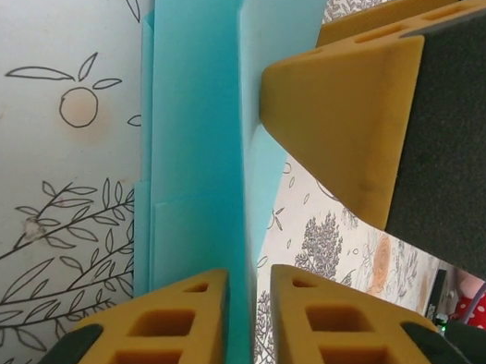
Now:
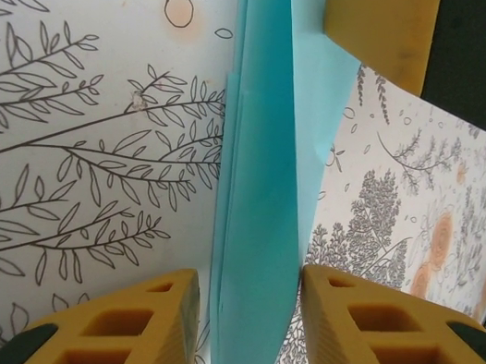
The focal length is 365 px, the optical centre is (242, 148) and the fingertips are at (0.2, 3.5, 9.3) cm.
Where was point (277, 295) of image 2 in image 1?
out of view
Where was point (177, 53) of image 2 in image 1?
[81, 157]
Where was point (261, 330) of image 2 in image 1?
out of view
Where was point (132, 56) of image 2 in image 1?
[19, 178]
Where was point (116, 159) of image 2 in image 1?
[8, 308]
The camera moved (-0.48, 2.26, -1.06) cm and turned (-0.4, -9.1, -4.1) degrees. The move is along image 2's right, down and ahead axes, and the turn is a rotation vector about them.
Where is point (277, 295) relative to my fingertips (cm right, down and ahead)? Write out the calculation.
Match in image 1: out of view, so can't triangulate
Depth by eye ~ 11.0 cm
Right of the camera = (x - centre x) * depth / focal length = (277 - 242) * 11.0 / 365 = 1.1 cm
Down from the camera = (y - centre y) * depth / focal length = (295 - 148) * 11.0 / 365 = 4.4 cm
From the fingertips = (right, down, depth) - fingertips = (1.1, 4.4, 11.0) - (0.2, 3.5, 9.3) = (0.9, 0.9, 1.7) cm
Between the fingers? maybe
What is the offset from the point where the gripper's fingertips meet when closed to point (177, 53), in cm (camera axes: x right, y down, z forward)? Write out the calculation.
Match in image 1: (81, 157)
Lens distortion: small
Corrected for the turn = (81, 157) rotated by (0.4, 9.1, 4.1) degrees = (146, 145)
Shift in y = 145 - 53 = 92 px
Pixels from centre = 145 - 148 = -3 px
Depth = (focal length * move down - pixels from centre * move ahead) / shift = (365 * 2.26 - (-3) * (-1.06)) / 92 = (824.9 - 3.18) / 92 = 821.72 / 92 = 8.9 cm
Right of the camera = (x - centre x) * depth / focal length = (177 - 242) * 8.9 / 365 = -1.6 cm
Down from the camera = (y - centre y) * depth / focal length = (53 - 148) * 8.9 / 365 = -2.3 cm
From the fingertips = (right, down, depth) - fingertips = (-1.6, -2.3, 8.9) - (0.2, 3.5, 9.3) = (-1.8, -5.8, -0.4) cm
Between the fingers? no
